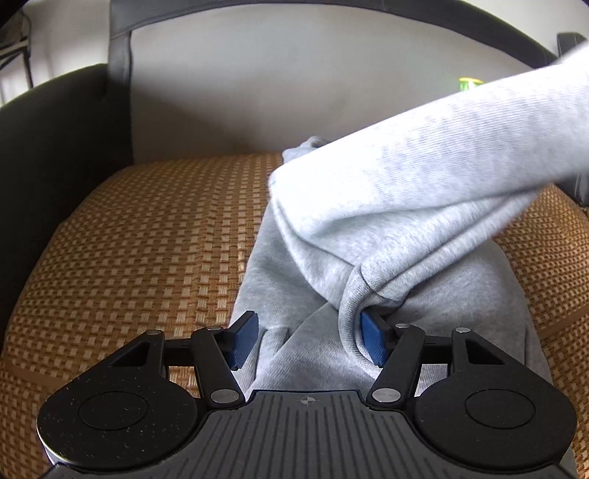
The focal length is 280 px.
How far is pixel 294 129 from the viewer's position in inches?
21.25

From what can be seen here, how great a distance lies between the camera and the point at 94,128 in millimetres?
440

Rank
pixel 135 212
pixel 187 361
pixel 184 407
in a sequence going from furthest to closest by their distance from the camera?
pixel 135 212
pixel 187 361
pixel 184 407

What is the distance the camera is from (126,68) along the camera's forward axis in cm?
42.3

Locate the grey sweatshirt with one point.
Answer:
(387, 228)

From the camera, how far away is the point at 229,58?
1.451 ft

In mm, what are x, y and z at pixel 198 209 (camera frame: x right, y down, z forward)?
(-136, -56, 323)

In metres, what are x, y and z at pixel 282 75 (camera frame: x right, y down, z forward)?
(-0.050, -0.363, 0.472)

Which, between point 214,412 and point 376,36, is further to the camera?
point 376,36

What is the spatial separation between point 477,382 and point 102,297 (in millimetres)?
300

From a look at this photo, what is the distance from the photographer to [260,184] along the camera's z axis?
374 millimetres

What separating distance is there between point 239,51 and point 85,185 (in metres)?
0.418

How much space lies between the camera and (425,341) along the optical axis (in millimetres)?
92

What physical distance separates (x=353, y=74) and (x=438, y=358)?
56.8 cm

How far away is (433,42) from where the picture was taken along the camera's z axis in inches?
16.91

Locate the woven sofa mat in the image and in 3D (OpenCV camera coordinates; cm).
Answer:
(147, 258), at (-17.1, 0.4, 26.0)

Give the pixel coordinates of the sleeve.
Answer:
(479, 140)

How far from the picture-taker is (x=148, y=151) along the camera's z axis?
53.3 centimetres

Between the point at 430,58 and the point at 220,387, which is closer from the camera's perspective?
the point at 220,387

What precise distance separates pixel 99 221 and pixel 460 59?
30.61 inches
